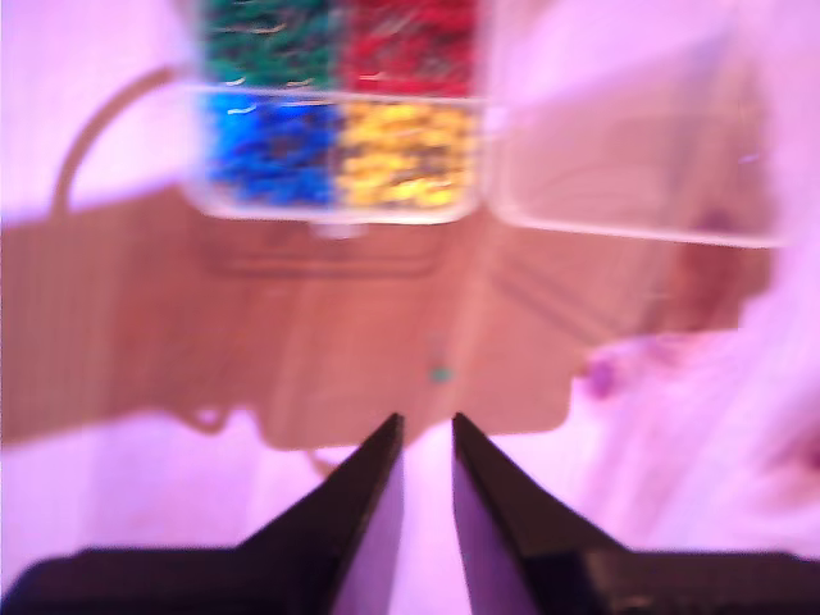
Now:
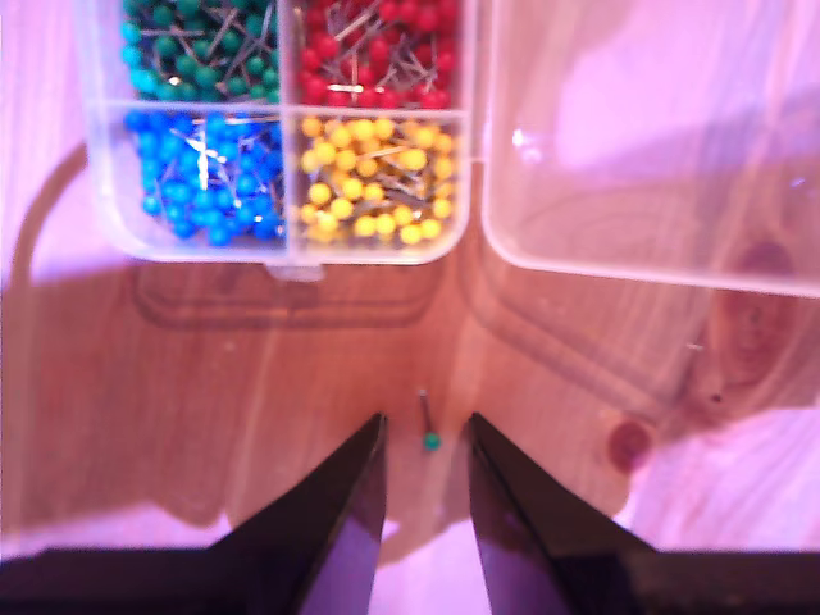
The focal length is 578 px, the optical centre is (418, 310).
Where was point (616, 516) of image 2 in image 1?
[589, 437]
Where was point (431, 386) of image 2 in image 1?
[440, 328]
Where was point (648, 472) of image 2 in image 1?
[616, 400]
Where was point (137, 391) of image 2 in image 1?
[197, 331]
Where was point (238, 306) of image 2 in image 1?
[284, 259]
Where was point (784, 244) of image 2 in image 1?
[727, 212]
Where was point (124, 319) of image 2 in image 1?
[188, 269]
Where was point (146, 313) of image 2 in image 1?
[207, 264]
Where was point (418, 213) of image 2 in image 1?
[438, 182]
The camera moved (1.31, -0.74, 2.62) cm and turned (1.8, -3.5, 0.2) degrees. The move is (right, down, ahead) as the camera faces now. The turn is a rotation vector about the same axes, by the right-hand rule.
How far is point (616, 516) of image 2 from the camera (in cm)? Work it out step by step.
Same point in image 1: (589, 437)
Lens distortion: small
Without the rotation = (589, 437) rotated by (-1.8, 3.5, -0.2) degrees = (630, 458)
Parallax in y = 458 - 516 = -58 px
Pixels from centre = 458 - 310 = 148 px
Depth = (focal length × move down - pixels from centre × move ahead) / parallax = (578 × (-0.74) - 148 × 2.62) / (-58) = (-427.72 - 387.76) / (-58) = -815.48 / (-58) = 14.1 cm
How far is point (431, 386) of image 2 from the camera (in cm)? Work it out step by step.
Same point in image 1: (440, 328)
Lens distortion: small
Without the rotation = (440, 328) rotated by (-1.8, 3.5, -0.2) degrees = (476, 346)
Parallax in x = 476 - 431 = 45 px
Pixels from centre = 476 - 418 = 58 px
Depth = (focal length × move right - pixels from centre × move ahead) / parallax = (578 × 1.31 - 58 × 2.62) / 45 = (757.18 - 151.96) / 45 = 605.22 / 45 = 13.4 cm
